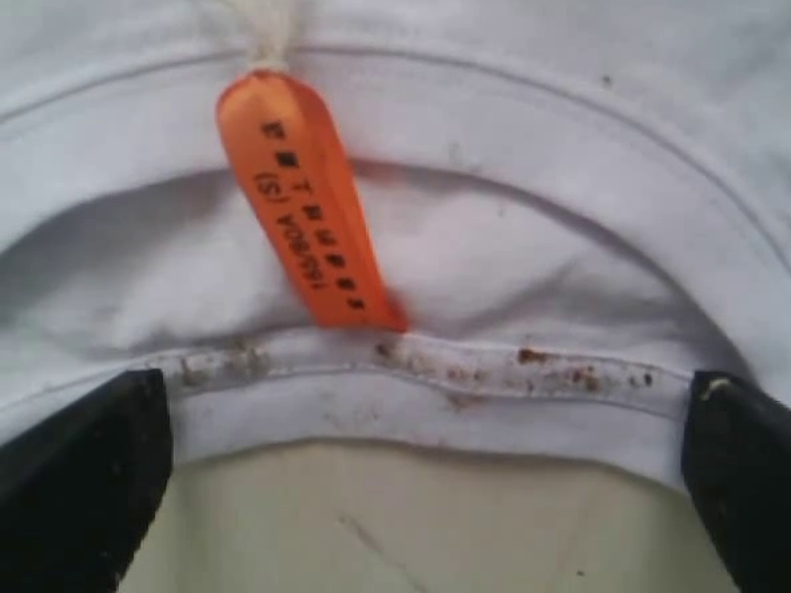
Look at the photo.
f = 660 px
If you want to line up with the orange neck tag at (306, 206), is it a left or a right move?
Relative to my fingers, the orange neck tag at (306, 206) is on my left.
